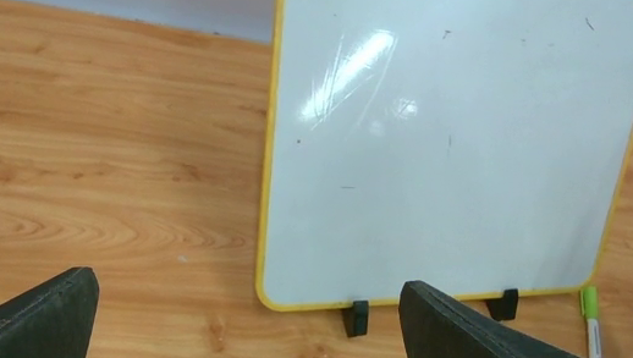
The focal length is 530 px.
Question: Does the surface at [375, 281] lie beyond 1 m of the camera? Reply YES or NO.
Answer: NO

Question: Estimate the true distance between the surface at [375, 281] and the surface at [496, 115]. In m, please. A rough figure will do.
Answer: 0.17

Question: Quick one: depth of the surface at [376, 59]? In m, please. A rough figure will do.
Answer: 0.41

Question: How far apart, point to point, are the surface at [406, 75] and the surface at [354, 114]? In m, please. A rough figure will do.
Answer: 0.05

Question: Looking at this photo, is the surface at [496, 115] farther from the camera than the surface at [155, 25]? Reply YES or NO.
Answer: NO

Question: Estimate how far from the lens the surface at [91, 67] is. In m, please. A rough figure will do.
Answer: 0.60

